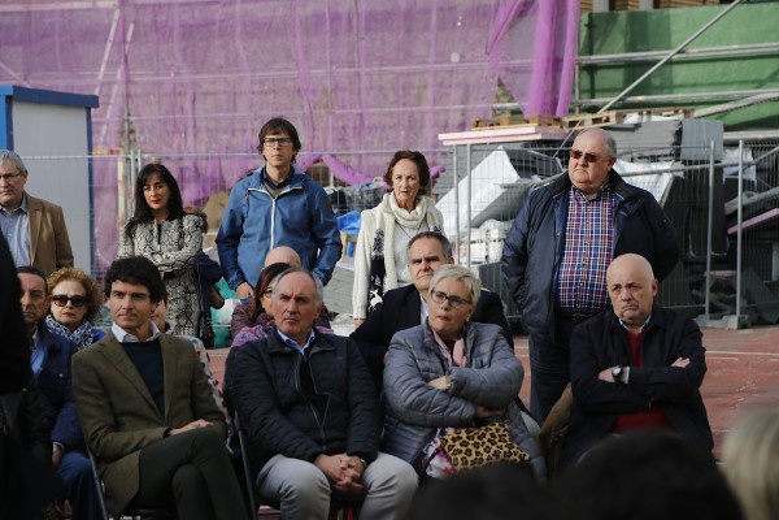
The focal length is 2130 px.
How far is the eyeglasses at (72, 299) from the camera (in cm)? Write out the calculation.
Endpoints: (51, 300), (86, 301)
True span: about 17.4 cm
Span in pixels = sqrt((86 - 51)^2 + (301 - 300)^2) = 35 px
Depth = focal length * true span / span in pixels = 2130 * 17.4 / 35 = 1058.9 cm
